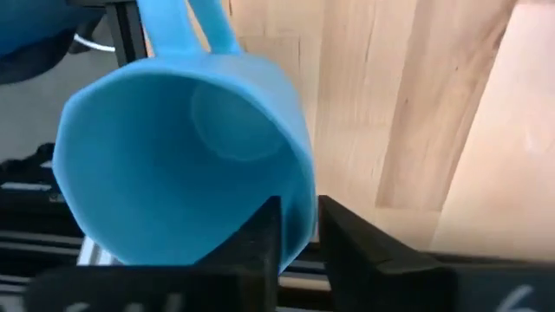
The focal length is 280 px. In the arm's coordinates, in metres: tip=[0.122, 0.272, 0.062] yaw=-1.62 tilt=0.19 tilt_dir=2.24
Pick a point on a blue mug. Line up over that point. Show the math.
Blue mug: pixel (184, 143)
Where the gripper would land: (301, 204)
Error right in the picture ≈ -0.067 m
Error up in the picture ≈ 0.002 m
Picture right, in the arm's axes = (cos(yaw), sin(yaw)) = (cos(-1.62), sin(-1.62)) = (-0.049, -0.999)
Picture up, in the arm's axes = (-sin(yaw), cos(yaw)) = (0.999, -0.049)
Move = error right · picture right + error up · picture up = -0.067 · (-0.049, -0.999) + 0.002 · (0.999, -0.049) = (0.005, 0.067) m
Target = tip + move = (0.122, 0.272) + (0.005, 0.067) = (0.127, 0.339) m
Distance to move = √(0.005² + 0.067²) = 0.067 m
Lined up to begin with (within 0.02 m)? 0.067 ≥ 0.02, so no
